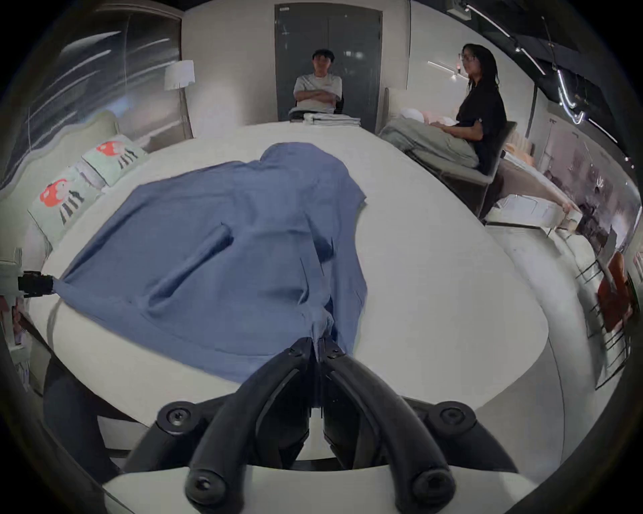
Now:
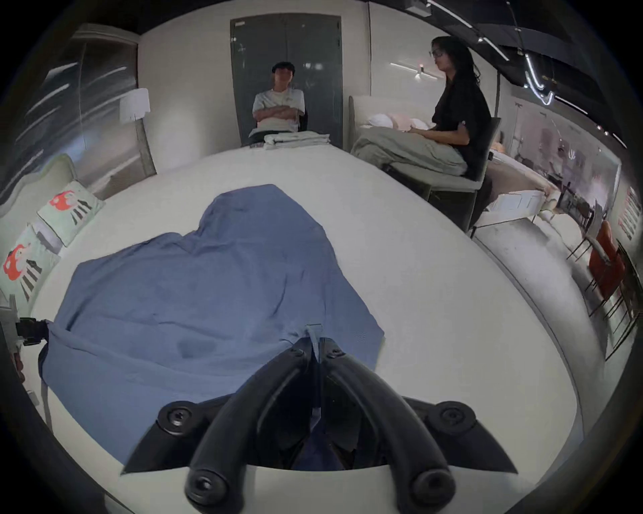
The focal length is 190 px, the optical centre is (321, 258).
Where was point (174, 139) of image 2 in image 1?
[214, 109]
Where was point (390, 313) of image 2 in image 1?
[377, 201]
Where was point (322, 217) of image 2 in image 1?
[345, 162]
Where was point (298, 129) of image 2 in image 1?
[334, 111]
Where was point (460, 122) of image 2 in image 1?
[477, 119]
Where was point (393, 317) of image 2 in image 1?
[378, 202]
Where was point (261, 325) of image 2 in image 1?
[303, 192]
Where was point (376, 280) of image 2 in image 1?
[372, 189]
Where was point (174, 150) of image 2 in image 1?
[213, 120]
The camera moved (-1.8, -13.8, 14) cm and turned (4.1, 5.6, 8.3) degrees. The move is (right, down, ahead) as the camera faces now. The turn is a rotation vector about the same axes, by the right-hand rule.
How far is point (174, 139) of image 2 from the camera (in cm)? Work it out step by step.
Same point in image 1: (214, 109)
Lens distortion: too large to triangulate
Estimated depth ≈ 170.6 cm
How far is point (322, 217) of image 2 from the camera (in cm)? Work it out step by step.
Same point in image 1: (345, 162)
Lens distortion: too large to triangulate
Estimated depth ≈ 30.2 cm
